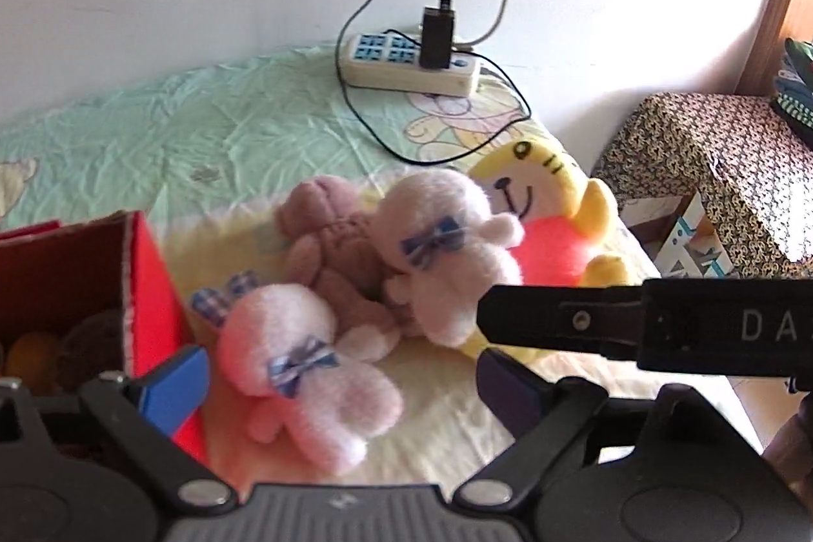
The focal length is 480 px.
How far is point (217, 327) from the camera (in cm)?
32.4
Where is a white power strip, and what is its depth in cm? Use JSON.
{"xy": [381, 61], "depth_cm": 54.7}
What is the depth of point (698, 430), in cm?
6.8
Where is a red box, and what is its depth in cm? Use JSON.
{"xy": [43, 277], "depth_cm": 25.9}
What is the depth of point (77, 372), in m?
0.28
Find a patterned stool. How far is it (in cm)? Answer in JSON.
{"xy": [674, 146], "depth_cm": 77.3}
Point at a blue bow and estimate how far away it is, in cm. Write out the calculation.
Position in the image: (291, 367)
Opposite edges: (273, 386), (328, 345)
Size in the image = √((328 - 273)² + (386 - 345)²) = 69 px
Real size ≈ 4.1 cm
Distance from the camera = focal length · real size / size in the image = 480 · 4.1 / 69 = 28.5 cm
